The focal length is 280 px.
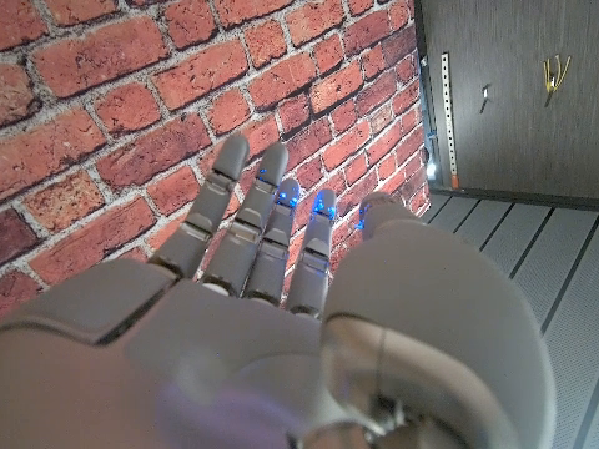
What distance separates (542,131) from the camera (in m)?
1.592

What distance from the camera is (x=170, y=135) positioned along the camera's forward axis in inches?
18.49

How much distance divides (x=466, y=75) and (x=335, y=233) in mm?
1526

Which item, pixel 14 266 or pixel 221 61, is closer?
pixel 14 266

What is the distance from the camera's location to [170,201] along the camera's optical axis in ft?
1.599

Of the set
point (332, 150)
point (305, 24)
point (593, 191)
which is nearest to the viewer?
point (305, 24)

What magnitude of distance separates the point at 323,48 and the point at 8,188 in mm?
626

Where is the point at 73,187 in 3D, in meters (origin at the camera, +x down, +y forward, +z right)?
(-0.051, 0.398, -0.339)

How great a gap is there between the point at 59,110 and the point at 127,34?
0.145 metres

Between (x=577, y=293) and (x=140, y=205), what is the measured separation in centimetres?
170.7

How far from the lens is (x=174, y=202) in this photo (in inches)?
19.35

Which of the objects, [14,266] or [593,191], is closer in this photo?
[14,266]

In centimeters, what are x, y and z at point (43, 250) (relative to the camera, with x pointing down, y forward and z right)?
(3.5, 38.8, -37.9)

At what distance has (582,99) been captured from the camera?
1.433m

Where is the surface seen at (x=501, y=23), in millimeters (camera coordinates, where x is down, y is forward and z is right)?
(-944, 1507, 1019)

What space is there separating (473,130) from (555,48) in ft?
1.598

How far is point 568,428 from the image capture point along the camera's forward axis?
0.974m

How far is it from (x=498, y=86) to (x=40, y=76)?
6.544 feet

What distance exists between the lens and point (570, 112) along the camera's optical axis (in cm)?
148.1

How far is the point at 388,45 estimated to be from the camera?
783 millimetres

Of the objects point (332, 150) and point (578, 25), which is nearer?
point (332, 150)

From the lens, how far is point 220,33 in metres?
0.497

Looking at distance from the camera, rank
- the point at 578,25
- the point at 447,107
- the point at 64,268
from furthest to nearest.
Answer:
the point at 447,107, the point at 578,25, the point at 64,268
